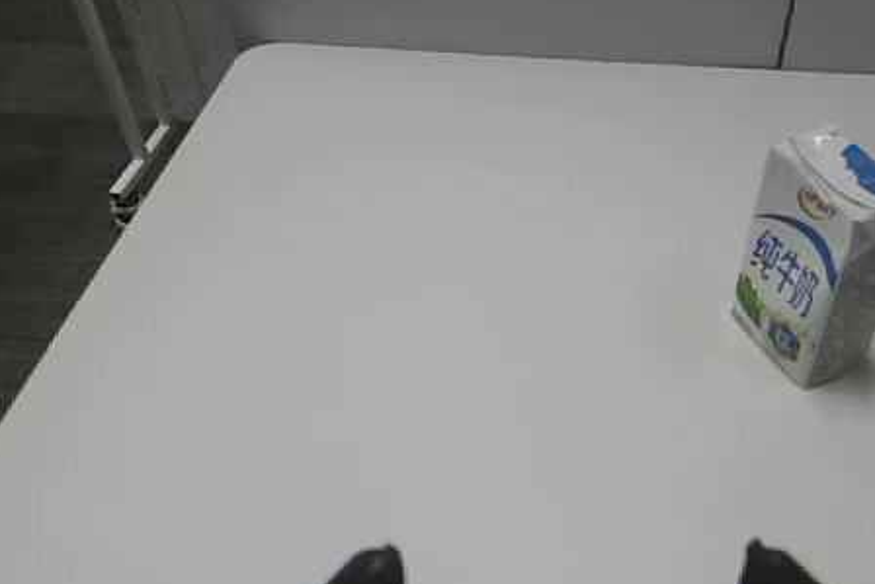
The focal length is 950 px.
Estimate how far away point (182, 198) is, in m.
0.593
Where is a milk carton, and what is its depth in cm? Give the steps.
Pixel: (834, 217)
Edges: (782, 367), (856, 145)
Apparent size = √((856 - 782)² + (367 - 145)²) = 234 px
True size ≈ 11.3 cm
Distance = focal length · true size / apparent size = 950 · 11.3 / 234 = 45.9 cm
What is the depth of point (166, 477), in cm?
43.5
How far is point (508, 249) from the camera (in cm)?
56.2
